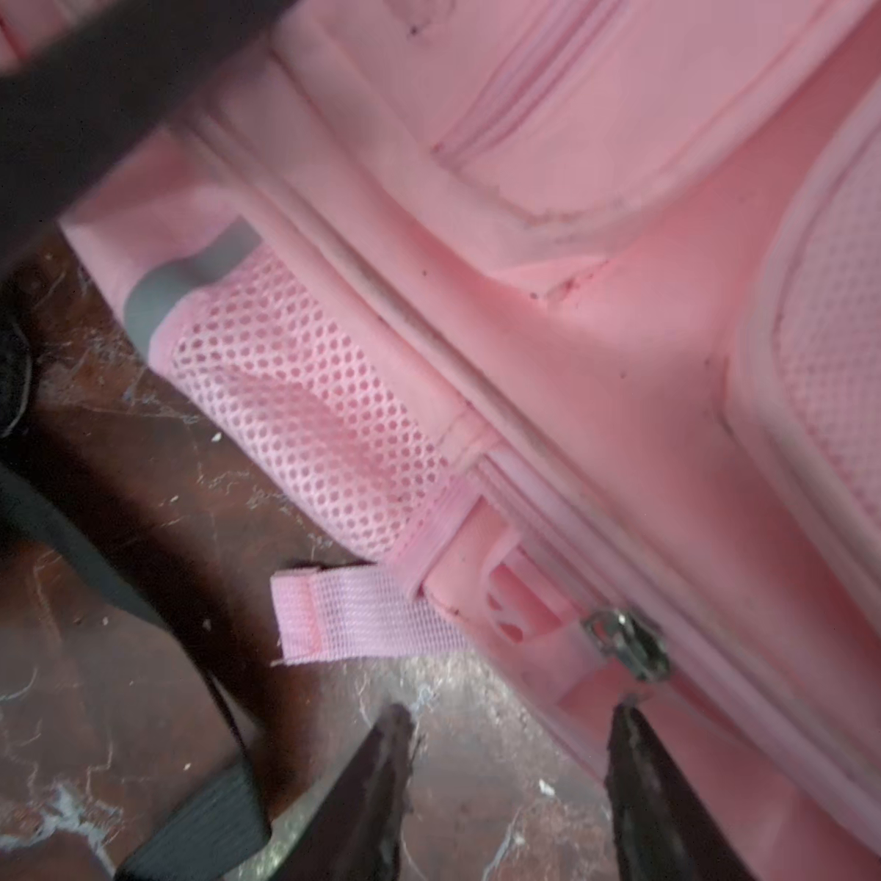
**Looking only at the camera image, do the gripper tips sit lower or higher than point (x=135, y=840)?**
higher

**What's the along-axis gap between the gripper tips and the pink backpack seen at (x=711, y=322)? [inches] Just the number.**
1.0

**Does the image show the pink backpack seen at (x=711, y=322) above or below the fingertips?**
above

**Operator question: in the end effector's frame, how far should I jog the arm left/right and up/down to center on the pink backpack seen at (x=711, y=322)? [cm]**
right: 3.5, then up: 6.7

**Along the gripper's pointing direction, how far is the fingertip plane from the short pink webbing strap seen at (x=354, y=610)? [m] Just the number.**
0.049

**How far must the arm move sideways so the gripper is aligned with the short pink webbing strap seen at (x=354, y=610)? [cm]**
left: 4.6

